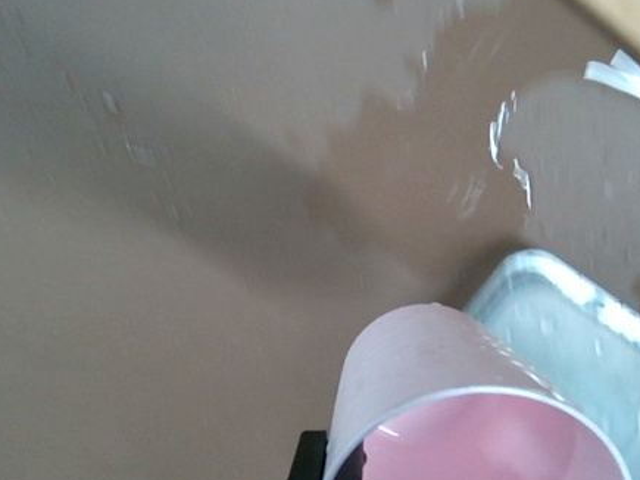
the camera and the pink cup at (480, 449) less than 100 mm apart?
no
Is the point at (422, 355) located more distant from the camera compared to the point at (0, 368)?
no
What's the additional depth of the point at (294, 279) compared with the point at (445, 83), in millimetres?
44
